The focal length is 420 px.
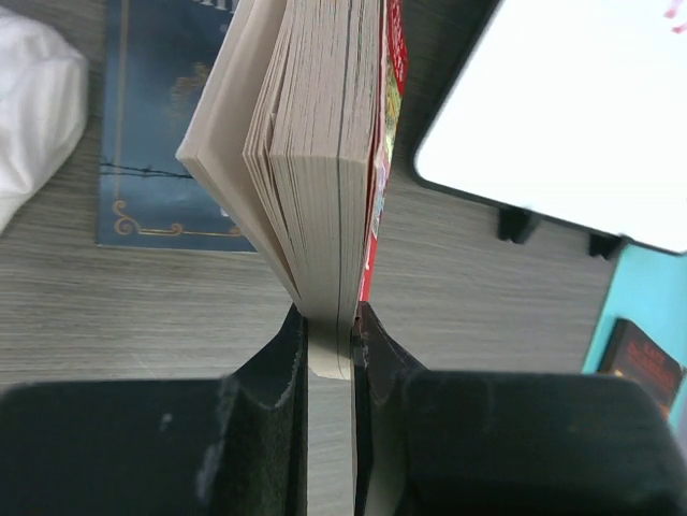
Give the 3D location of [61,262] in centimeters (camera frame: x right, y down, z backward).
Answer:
(-14.7, 0.1, -21.7)

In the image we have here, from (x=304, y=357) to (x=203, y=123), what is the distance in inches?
2.12

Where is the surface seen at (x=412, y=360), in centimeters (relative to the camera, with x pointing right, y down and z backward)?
(1.5, 2.2, -9.3)

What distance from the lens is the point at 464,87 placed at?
26.1 cm

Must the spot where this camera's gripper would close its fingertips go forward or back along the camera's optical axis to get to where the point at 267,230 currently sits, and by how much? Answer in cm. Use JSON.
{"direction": "back", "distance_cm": 5.1}

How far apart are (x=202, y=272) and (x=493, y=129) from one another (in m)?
0.21

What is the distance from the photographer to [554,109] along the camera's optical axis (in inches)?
11.51

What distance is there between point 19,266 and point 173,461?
23.3 centimetres

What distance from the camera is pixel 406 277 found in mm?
326

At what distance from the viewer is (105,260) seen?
22.6cm

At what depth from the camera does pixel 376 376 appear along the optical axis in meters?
0.08

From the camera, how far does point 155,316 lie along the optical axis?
24.0 centimetres

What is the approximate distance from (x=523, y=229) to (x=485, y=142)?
0.09 meters

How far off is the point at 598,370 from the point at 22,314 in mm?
517

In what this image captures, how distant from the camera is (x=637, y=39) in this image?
0.28 metres

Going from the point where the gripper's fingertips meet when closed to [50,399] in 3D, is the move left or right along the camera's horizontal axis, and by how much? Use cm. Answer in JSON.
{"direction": "left", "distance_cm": 2.0}

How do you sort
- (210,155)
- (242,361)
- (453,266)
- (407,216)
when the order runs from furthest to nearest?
(453,266)
(407,216)
(242,361)
(210,155)

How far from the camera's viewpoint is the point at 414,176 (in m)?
0.30

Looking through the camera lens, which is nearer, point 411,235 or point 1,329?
point 1,329

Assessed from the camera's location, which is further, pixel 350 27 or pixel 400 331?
pixel 400 331

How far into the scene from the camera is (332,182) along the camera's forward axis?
8.2 cm

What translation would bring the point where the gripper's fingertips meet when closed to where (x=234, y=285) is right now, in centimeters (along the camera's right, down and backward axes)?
(-6.5, -0.3, -11.2)

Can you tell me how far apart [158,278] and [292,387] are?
0.625ft

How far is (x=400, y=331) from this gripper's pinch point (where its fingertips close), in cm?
18.7

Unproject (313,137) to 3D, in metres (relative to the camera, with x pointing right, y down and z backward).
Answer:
(-0.006, -0.024, -0.080)

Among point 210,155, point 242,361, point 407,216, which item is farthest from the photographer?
point 407,216

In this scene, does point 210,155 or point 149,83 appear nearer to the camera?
point 210,155
